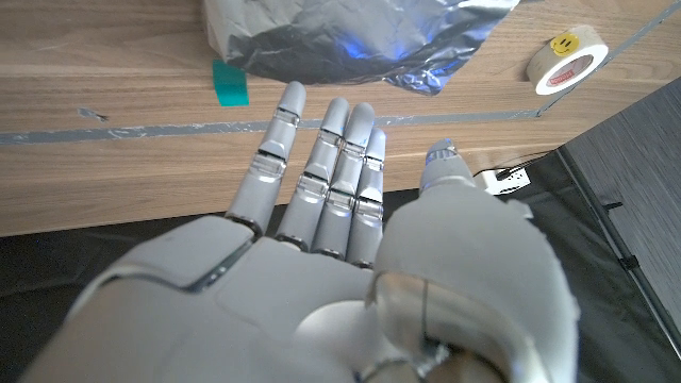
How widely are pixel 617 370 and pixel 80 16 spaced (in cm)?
95.9

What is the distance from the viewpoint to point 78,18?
164 millimetres

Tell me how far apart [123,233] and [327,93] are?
481 mm

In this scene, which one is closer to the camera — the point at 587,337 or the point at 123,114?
the point at 123,114

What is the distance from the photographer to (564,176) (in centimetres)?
65.0

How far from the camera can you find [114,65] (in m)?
0.196

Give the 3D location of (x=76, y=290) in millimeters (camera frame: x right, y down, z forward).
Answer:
(-480, 150, 422)

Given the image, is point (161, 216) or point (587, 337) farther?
point (587, 337)

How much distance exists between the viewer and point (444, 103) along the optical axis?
1.080 ft

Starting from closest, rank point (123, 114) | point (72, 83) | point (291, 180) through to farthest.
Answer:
1. point (72, 83)
2. point (123, 114)
3. point (291, 180)

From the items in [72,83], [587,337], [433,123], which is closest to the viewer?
[72,83]

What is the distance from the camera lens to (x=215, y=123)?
278 millimetres

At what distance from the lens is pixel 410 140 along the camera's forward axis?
15.69 inches

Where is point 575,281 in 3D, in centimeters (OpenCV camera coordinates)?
(56.1, 18.4, 57.6)

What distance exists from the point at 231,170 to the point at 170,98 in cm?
14.7

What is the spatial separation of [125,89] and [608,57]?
1.843 feet

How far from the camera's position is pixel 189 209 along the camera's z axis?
462 mm

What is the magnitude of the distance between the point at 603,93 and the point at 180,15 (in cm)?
58.4

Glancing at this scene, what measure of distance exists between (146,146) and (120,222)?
281 mm

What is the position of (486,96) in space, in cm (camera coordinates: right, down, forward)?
(19.9, -13.5, 33.2)

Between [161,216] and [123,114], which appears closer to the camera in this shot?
[123,114]

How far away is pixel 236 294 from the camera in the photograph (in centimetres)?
5.8

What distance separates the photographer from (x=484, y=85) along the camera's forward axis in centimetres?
31.3
